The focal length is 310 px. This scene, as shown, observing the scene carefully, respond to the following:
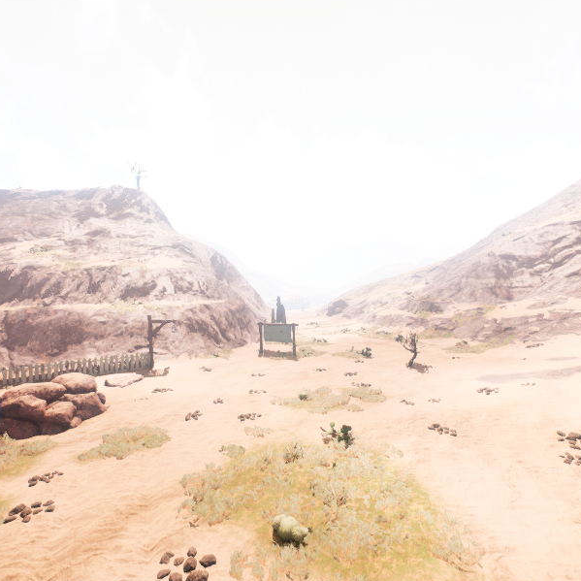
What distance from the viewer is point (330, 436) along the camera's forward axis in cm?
874

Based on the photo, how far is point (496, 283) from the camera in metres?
30.9

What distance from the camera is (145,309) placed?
21.4 m

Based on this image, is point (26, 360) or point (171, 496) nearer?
point (171, 496)

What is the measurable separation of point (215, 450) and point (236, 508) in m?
2.56

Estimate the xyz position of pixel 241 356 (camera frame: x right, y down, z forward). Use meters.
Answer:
(-3.42, 4.57, 21.13)

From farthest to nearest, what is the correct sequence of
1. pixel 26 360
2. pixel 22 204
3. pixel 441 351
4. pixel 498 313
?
pixel 22 204 → pixel 498 313 → pixel 441 351 → pixel 26 360

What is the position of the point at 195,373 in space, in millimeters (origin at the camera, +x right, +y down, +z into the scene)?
(-5084, 4481, 16340)

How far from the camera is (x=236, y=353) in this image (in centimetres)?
2205

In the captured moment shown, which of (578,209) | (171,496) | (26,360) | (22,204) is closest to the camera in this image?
(171,496)

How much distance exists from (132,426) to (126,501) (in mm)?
4068

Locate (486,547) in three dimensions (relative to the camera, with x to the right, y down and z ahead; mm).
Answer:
(3080, 4062, 4880)

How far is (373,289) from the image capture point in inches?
2244

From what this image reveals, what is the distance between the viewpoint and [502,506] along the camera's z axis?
5782mm

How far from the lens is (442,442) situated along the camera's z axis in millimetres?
8269

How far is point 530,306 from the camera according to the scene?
78.8 feet

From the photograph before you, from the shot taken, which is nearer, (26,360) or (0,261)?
(26,360)

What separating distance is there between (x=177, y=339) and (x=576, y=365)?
21.0 metres

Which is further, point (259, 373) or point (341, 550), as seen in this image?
point (259, 373)

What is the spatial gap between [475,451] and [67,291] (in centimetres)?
2710

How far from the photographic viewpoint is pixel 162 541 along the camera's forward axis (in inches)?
200

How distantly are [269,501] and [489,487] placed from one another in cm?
453

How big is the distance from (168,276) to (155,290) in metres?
1.86
